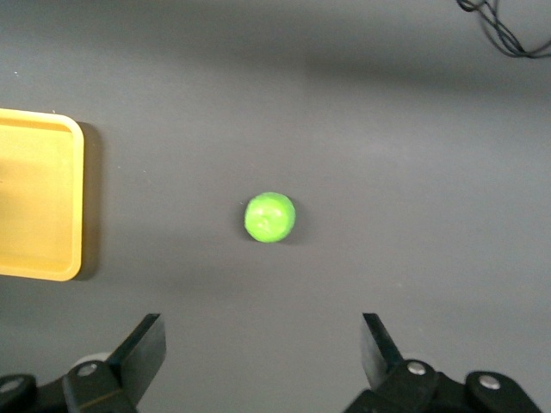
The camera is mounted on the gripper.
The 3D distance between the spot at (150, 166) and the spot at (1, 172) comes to 250 mm.
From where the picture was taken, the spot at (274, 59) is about 510 mm away.
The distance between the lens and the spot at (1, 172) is 544 mm.
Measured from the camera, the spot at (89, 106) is 528 mm away.
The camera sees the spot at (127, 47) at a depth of 514 mm.
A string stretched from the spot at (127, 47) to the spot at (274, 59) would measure 229 mm.
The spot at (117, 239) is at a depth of 556 mm.
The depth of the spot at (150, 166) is 538 mm.
